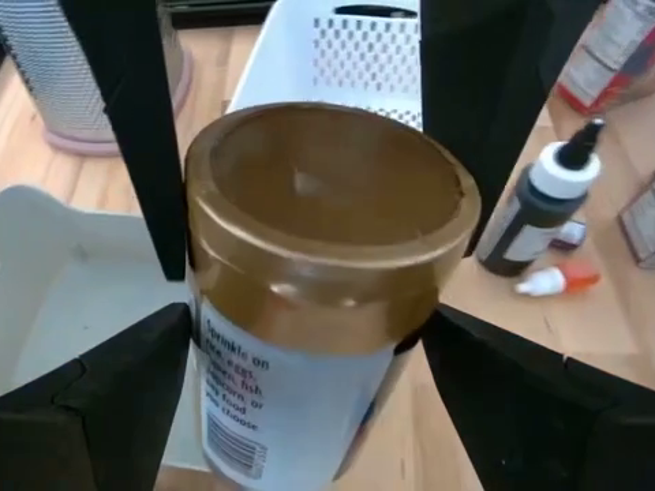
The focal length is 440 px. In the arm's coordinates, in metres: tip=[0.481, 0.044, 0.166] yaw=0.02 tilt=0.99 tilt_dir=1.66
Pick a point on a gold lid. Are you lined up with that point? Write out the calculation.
Gold lid: at (326, 205)
Spot straight below the gripper: (309, 326)
Gap right in the picture: about 0.005 m
Gap up in the picture: about 0.014 m
Picture right, in the arm's axes = (cos(yaw), sin(yaw)) = (cos(0.02), sin(0.02)) = (1.000, 0.020)
Picture up, in the arm's axes = (-sin(yaw), cos(yaw)) = (-0.020, 1.000)
Move = gap right * picture right + gap up * picture up = 0.005 * (1.000, 0.020) + 0.014 * (-0.020, 1.000) = (0.005, 0.014) m
Target = tip + move = (0.481, 0.044) + (0.005, 0.014) = (0.486, 0.058) m
Distance to move = sqrt(0.005^2 + 0.014^2) = 0.015 m
Lined up (within 0.02 m)? 0.015 < 0.02, so yes
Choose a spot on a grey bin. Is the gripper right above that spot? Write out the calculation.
Grey bin: at (7, 288)
Spot straight below the gripper: (309, 326)
Gap right in the picture: about -0.188 m
Gap up in the picture: about 0.094 m
Picture right, in the arm's axes = (cos(yaw), sin(yaw)) = (cos(0.02), sin(0.02)) = (1.000, 0.020)
Picture up, in the arm's axes = (-sin(yaw), cos(yaw)) = (-0.020, 1.000)
Move = gap right * picture right + gap up * picture up = -0.188 * (1.000, 0.020) + 0.094 * (-0.020, 1.000) = (-0.190, 0.090) m
Target = tip + move = (0.481, 0.044) + (-0.190, 0.090) = (0.291, 0.134) m
Distance to move = sqrt((-0.190)^2 + 0.090^2) = 0.210 m
Lined up (within 0.02 m)? 0.210 >= 0.02, so no
